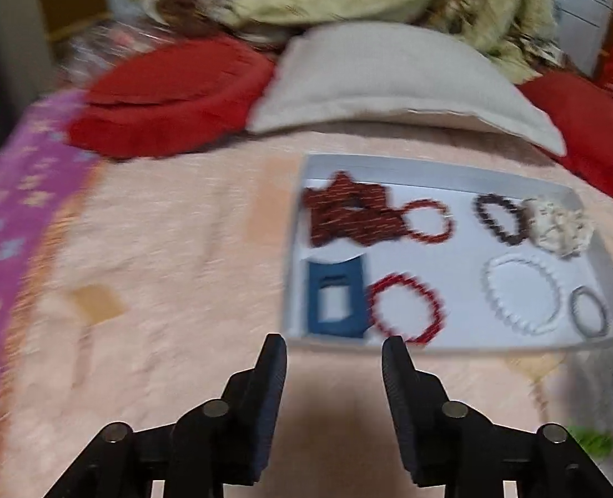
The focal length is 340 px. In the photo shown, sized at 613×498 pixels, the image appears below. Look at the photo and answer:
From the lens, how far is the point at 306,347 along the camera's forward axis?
0.240 m

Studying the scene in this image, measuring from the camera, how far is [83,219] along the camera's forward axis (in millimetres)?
348

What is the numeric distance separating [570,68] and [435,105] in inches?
32.84

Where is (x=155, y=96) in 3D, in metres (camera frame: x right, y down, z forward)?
(-0.202, -0.202, 0.390)

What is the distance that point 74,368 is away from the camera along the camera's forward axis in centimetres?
23.1

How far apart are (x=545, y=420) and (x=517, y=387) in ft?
0.129

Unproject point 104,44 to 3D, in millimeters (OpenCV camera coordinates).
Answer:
(-525, -524, 645)

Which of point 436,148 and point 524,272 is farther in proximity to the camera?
point 436,148

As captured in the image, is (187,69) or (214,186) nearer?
(214,186)

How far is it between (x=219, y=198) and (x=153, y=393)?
0.210 metres

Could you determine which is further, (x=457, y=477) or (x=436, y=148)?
(x=436, y=148)

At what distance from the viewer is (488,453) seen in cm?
5.5

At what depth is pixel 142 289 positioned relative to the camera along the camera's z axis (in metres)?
0.283

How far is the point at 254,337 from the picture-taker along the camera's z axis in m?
0.253

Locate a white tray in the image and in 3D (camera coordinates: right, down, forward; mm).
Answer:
[448, 168], at (154, -90, 345)

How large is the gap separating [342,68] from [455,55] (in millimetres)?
167

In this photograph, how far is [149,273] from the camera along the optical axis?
0.294 metres

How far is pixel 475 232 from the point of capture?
0.318m
